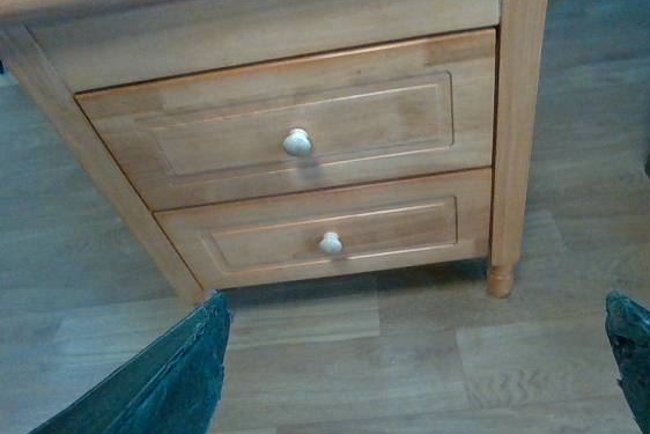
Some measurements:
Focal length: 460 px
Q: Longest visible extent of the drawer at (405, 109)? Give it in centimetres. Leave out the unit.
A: 37.0
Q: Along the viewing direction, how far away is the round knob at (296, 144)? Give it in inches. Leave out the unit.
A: 16.8
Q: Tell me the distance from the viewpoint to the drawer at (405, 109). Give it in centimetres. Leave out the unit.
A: 42.6
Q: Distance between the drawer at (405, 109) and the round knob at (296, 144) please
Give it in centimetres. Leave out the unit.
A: 10.6
